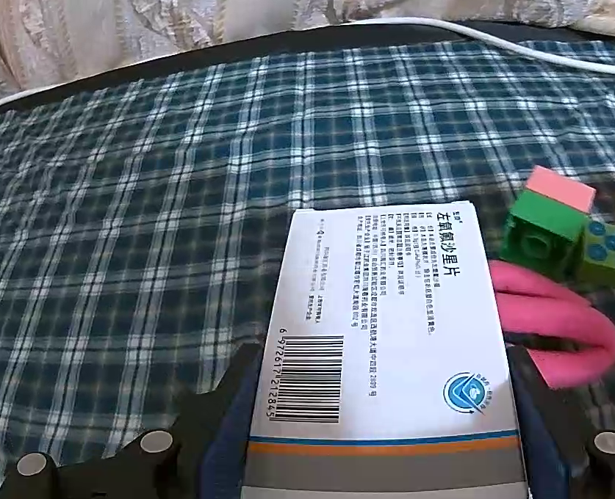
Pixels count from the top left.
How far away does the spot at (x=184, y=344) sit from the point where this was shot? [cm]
19.3 centimetres
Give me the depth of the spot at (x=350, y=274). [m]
0.130 metres
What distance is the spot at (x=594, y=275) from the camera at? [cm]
17.6 centimetres
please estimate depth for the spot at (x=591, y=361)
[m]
0.140 metres
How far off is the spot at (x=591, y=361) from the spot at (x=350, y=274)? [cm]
9.9 centimetres
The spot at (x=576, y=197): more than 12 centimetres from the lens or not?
yes
